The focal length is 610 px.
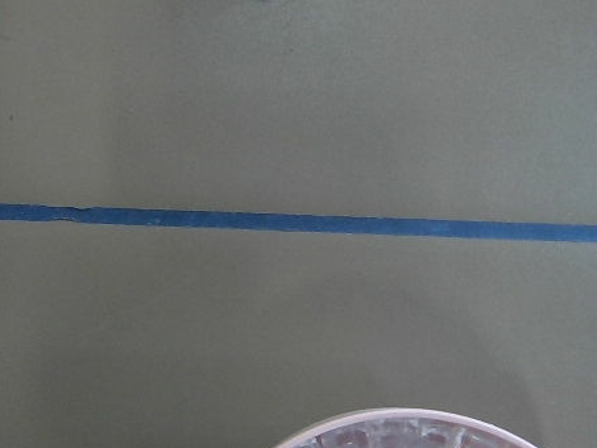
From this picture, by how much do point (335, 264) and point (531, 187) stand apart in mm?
124

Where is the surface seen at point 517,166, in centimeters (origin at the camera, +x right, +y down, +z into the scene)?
(12.9, -3.4, 37.0)

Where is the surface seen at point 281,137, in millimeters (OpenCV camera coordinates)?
(-10, -52, 368)

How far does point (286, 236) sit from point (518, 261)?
0.449 ft

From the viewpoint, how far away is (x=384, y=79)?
0.372m

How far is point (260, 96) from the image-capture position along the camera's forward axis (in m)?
0.369

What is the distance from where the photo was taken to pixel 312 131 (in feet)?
1.209

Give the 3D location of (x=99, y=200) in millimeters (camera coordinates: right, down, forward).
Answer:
(-120, -14, 361)

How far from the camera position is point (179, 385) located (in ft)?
1.164

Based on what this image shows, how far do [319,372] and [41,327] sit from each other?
168mm

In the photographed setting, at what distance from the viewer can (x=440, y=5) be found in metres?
0.376

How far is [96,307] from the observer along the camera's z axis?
357mm

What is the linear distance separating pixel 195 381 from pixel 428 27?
254 mm

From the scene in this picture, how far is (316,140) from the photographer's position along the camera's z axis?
0.368 metres

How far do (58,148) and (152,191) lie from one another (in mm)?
63

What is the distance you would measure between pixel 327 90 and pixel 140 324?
18.0cm

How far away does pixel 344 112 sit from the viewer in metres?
0.370

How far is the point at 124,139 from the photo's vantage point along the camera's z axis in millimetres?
365
